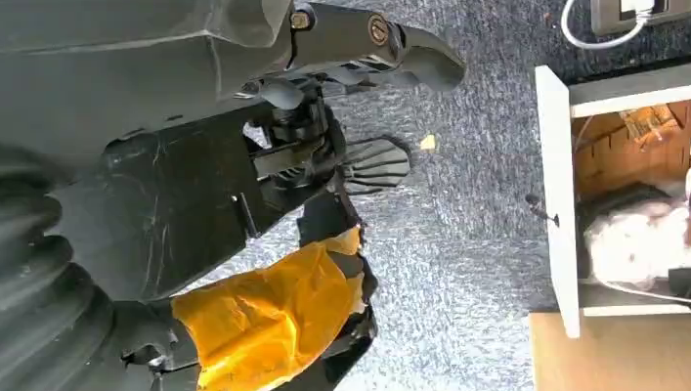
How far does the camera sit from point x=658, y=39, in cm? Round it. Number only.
70
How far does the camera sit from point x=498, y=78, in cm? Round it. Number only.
80
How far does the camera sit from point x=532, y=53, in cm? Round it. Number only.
76
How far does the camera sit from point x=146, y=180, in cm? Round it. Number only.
24
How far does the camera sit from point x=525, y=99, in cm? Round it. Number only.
80
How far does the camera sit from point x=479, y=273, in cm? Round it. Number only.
100
